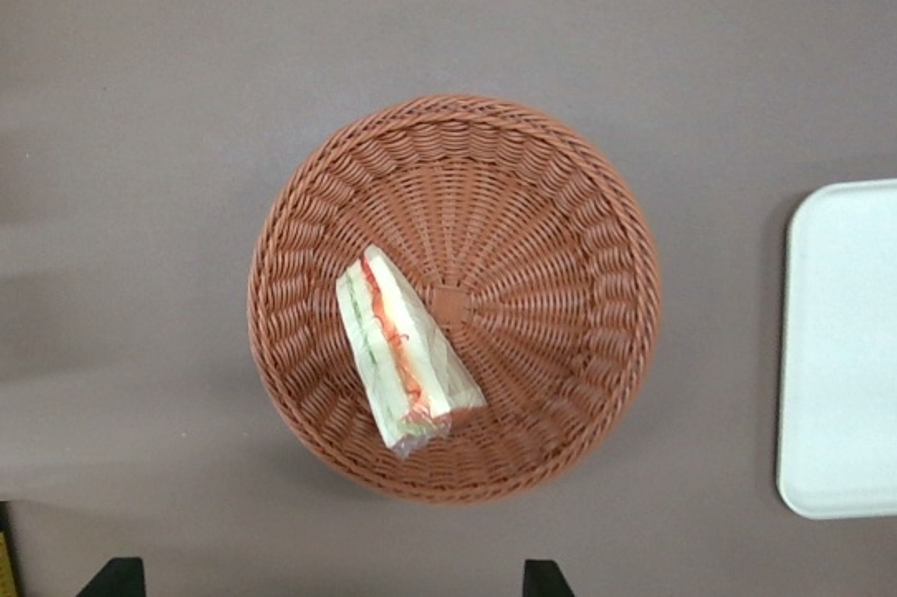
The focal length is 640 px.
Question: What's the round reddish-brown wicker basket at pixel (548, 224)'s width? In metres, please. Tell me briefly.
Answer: About 0.290 m across.

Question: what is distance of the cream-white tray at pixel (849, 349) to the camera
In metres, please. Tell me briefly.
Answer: 0.502 m or so.

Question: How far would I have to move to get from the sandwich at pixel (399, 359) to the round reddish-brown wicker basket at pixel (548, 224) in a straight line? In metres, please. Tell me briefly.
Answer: approx 0.163 m

